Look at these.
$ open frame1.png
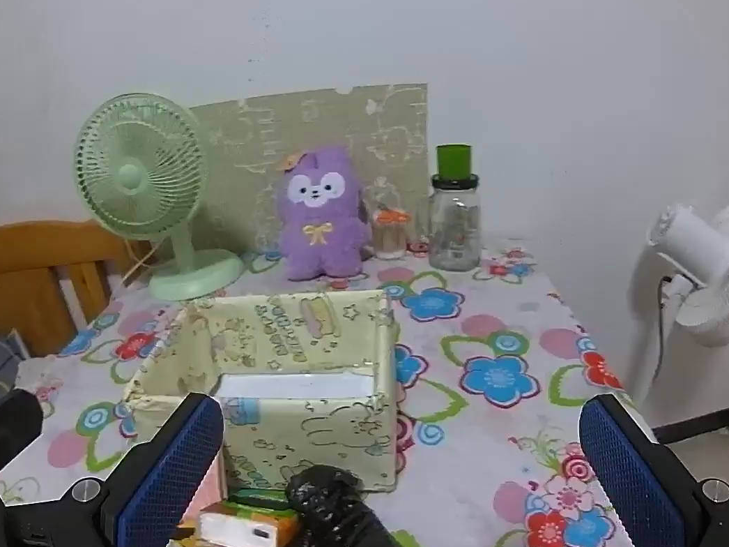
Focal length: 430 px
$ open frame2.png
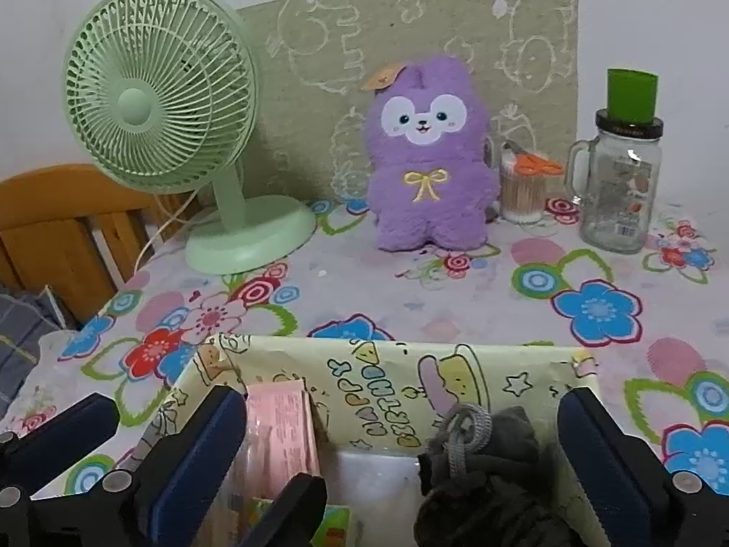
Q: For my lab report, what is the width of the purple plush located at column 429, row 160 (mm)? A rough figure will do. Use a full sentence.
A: Side to side, the width of the purple plush located at column 429, row 160 is about 125 mm.
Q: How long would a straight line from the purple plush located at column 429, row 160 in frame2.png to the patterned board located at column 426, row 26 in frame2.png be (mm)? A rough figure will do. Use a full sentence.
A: Taking depth into account, the purple plush located at column 429, row 160 in frame2.png and the patterned board located at column 426, row 26 in frame2.png are 183 mm apart.
